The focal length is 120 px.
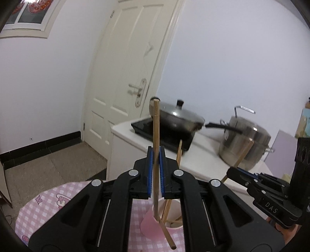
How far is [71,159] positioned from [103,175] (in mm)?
432

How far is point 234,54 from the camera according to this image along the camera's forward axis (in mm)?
643

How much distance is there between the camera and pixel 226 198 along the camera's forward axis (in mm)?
52

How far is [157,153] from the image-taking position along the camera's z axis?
0.364 ft

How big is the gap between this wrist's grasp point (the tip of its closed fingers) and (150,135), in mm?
378

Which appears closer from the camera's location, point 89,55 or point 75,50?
point 75,50

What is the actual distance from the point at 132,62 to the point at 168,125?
74.8 centimetres

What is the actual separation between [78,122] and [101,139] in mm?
484

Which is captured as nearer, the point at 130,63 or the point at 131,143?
the point at 131,143

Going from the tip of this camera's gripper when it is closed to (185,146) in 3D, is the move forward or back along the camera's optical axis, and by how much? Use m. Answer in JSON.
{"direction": "forward", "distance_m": 0.354}

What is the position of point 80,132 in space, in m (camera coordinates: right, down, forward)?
(-1.104, 0.192, 1.493)

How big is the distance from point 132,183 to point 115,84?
1.17 meters

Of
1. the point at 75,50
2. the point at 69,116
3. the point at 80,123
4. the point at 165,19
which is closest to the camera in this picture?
the point at 165,19

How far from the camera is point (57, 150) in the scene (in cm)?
107.1

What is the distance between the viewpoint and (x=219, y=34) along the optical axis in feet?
2.14

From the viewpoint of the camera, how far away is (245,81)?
648mm

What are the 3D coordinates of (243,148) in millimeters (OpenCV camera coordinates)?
(410, 136, 440)

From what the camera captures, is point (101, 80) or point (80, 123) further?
point (80, 123)

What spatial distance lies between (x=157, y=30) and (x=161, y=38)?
0.367 ft

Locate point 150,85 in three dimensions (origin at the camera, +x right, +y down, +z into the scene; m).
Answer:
(-0.049, -0.278, 0.949)

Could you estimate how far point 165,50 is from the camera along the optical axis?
0.84 metres

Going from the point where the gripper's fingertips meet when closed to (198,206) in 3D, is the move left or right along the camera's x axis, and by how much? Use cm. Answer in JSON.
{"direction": "right", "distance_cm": 2.3}

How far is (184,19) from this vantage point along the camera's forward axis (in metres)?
0.73

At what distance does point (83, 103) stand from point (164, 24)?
1.33 meters

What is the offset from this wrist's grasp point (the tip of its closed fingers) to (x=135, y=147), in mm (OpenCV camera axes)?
(-85, 81, 359)

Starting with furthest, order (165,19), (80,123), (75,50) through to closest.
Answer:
(80,123) > (75,50) > (165,19)

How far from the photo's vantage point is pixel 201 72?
0.78 metres
